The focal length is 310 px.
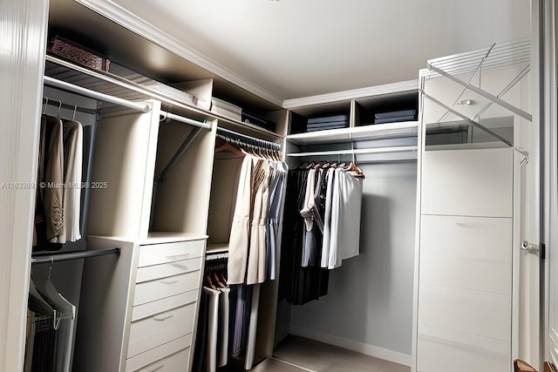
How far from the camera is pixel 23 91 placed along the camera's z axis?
2.87 ft

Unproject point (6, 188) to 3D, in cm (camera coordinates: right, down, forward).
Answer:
(-75, 1, 84)

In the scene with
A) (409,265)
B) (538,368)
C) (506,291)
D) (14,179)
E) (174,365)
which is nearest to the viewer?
(538,368)

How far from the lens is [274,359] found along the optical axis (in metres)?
2.60

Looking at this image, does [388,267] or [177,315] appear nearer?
[177,315]

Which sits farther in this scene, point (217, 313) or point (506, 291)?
point (217, 313)

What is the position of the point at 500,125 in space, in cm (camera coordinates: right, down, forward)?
(81, -22, 112)

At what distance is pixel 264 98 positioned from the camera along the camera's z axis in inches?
102

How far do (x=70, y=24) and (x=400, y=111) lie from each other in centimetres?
217

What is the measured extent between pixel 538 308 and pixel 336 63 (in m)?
1.78

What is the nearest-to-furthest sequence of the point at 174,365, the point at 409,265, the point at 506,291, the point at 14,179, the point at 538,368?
the point at 538,368 → the point at 14,179 → the point at 506,291 → the point at 174,365 → the point at 409,265

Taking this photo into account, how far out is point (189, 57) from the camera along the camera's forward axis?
1933mm

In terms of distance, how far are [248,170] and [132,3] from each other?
1146mm

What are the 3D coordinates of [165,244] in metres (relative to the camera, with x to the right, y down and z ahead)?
(-0.66, 0.34, 1.77)

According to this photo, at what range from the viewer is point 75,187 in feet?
4.92

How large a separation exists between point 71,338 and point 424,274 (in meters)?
1.85

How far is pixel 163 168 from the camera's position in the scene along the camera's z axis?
230cm

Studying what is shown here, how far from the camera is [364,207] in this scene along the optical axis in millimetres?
2881

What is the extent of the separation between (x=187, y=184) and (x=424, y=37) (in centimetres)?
173

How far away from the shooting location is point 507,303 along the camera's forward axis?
1.49m

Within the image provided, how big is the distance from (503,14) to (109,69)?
2011mm

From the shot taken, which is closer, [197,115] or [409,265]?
[197,115]

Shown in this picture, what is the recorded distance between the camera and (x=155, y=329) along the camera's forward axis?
175cm
